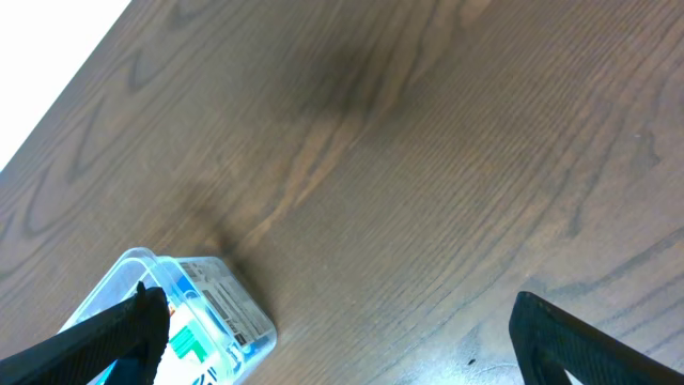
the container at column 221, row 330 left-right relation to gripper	left
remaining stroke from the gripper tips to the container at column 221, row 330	5 in
